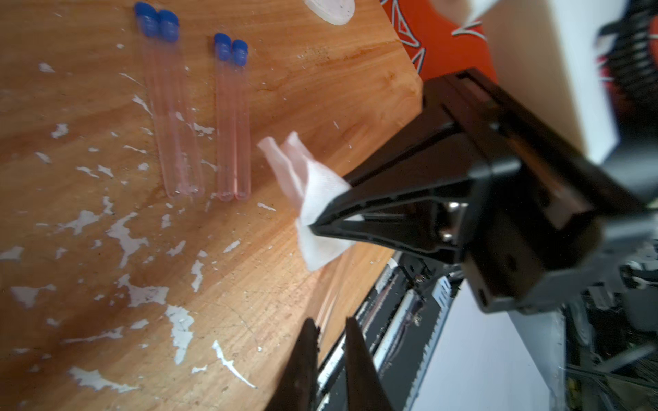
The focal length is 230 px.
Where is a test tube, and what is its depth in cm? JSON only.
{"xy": [224, 82], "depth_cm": 23.6}
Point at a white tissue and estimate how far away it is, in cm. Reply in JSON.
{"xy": [309, 183], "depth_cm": 11.0}
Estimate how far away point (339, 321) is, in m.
0.247
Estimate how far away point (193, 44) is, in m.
0.227
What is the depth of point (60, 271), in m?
0.144
